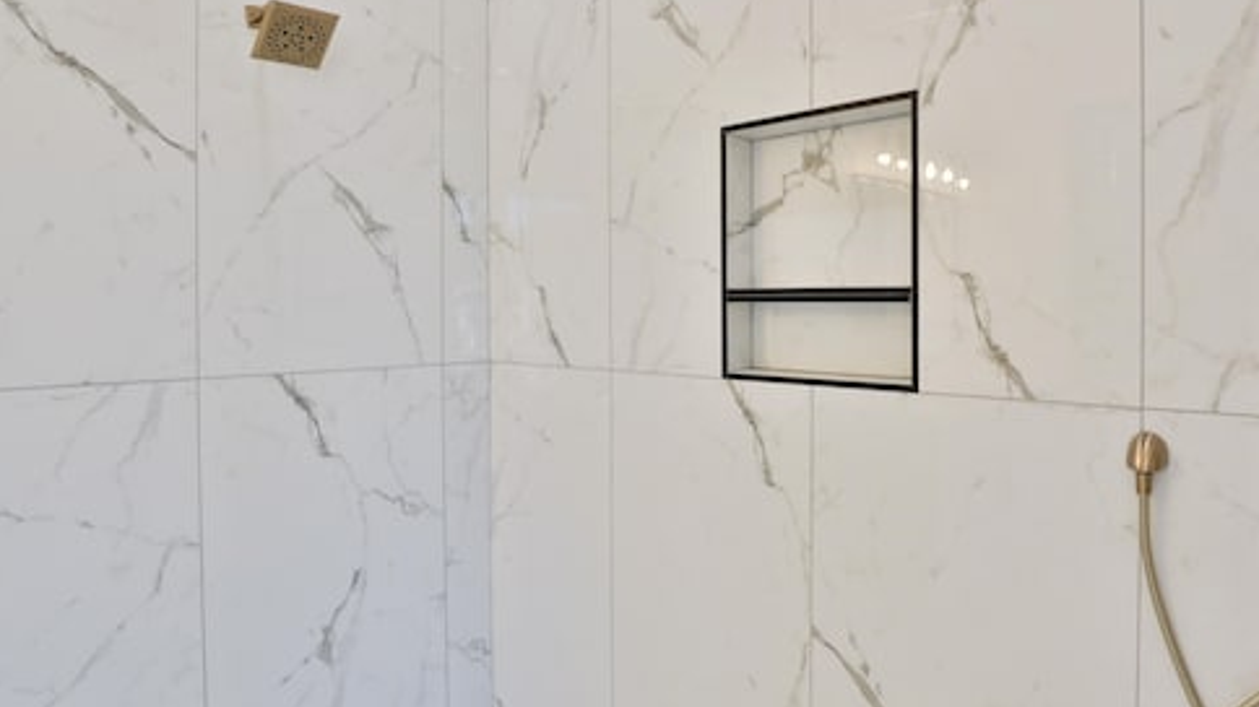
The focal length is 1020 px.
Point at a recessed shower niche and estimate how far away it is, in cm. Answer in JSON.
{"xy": [823, 245], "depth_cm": 141.6}
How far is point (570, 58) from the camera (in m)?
1.676
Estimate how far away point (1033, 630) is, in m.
1.165
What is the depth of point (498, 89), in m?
1.814
